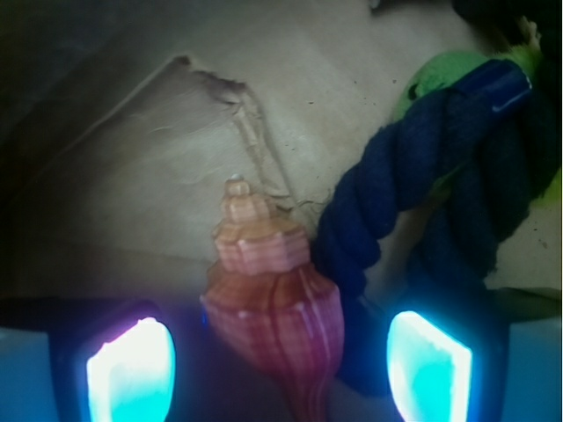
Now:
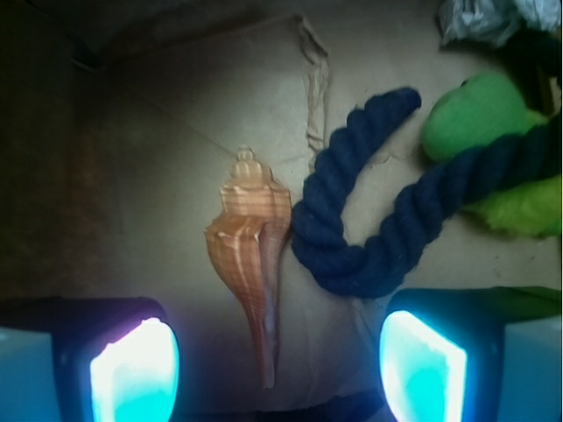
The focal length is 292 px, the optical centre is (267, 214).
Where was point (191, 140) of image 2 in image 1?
[130, 264]
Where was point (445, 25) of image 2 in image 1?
out of view
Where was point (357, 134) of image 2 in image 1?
moved
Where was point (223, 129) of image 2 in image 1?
[161, 234]
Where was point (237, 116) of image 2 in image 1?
[170, 210]
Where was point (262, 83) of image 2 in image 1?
[180, 154]
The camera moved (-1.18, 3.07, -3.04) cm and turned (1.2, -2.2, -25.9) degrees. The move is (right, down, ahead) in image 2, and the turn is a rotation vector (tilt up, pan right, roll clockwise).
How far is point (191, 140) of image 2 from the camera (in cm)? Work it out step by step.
Match in image 1: (130, 264)
Lens distortion: small
Corrected for the turn = (130, 264) rotated by (-1.2, 2.2, 25.9) degrees = (134, 208)
Shift in y = 208 − 140 = 68 px
Pixels from centre = 208 − 214 = -6 px
Depth = (focal length × move down − pixels from centre × move ahead) ÷ shift = (292 × 3.07 − (-6) × (-3.04)) ÷ 68 = (896.44 − 18.24) ÷ 68 = 878.2 ÷ 68 = 12.9 cm
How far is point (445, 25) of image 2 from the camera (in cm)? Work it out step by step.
Match in image 1: out of view, so can't triangulate
Depth by eye ≈ 11.4 cm
